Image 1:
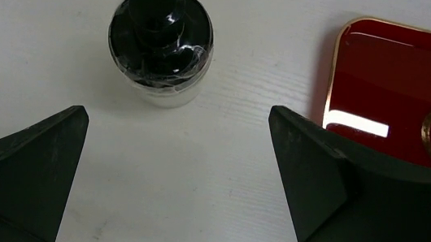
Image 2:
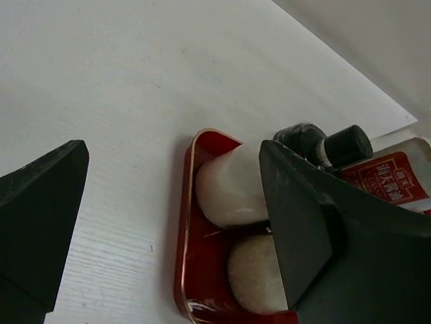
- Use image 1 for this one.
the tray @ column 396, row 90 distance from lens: 27.6 cm
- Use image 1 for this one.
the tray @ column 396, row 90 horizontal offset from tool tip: Right: 18.9 cm
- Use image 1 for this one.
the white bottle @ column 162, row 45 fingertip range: 3.5 cm
